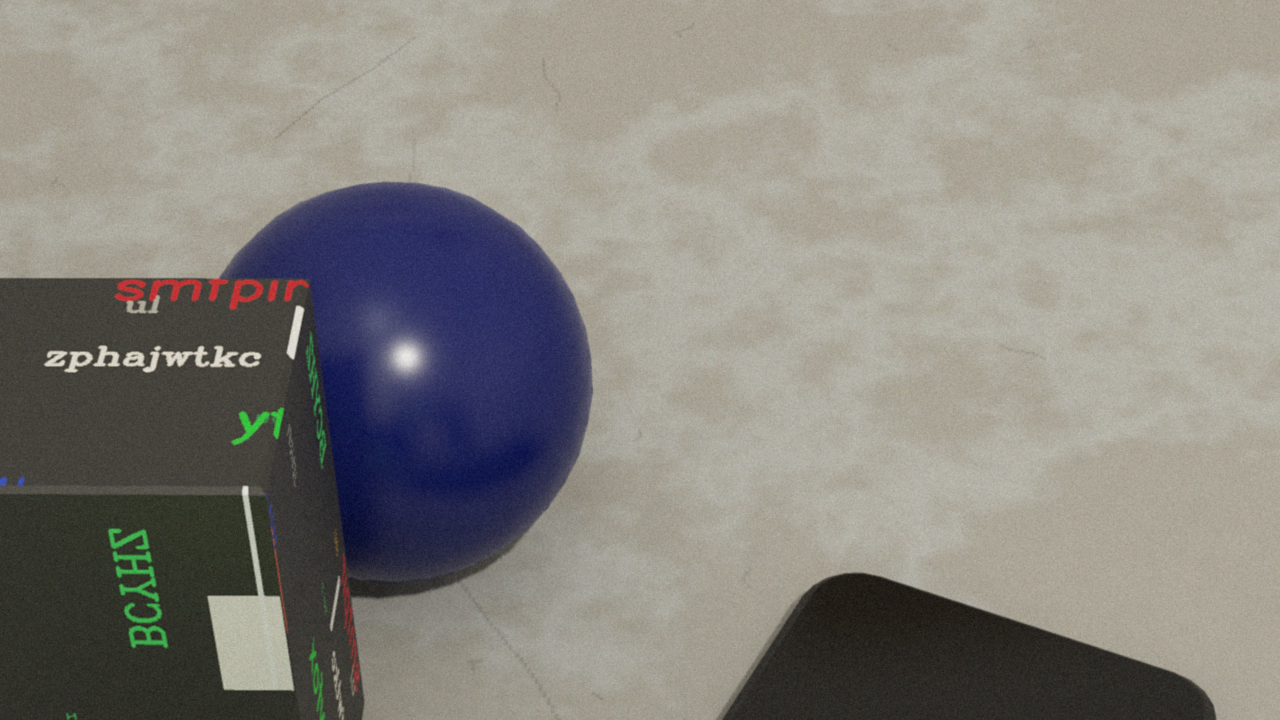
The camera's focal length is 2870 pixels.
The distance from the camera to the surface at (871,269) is 0.551 meters.
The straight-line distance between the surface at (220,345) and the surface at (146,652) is 0.044 meters.
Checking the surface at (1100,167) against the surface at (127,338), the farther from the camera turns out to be the surface at (1100,167).
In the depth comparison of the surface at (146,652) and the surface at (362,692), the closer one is the surface at (146,652).
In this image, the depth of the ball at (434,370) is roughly 0.446 meters.
